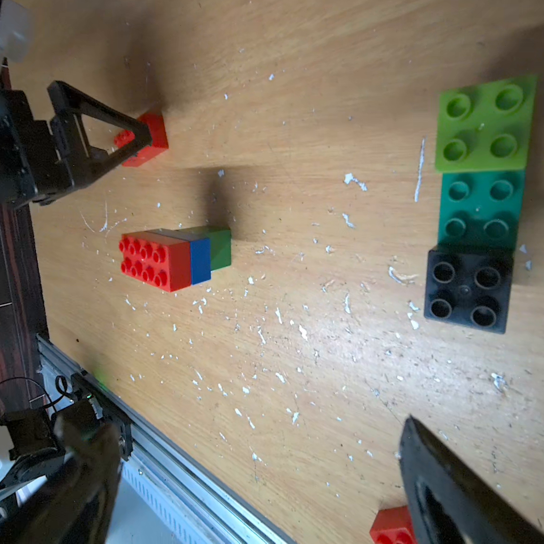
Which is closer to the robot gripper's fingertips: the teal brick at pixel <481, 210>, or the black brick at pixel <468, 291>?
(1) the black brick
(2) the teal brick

(1) the black brick

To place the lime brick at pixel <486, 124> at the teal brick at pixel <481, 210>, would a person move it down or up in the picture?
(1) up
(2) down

(2) down

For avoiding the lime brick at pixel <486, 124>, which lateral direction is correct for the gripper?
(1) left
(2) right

(1) left

